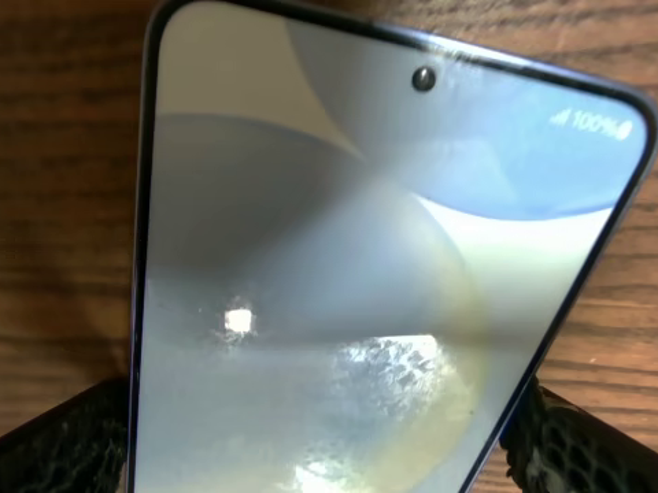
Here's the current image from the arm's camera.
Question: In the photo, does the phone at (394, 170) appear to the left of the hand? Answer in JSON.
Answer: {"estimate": false}

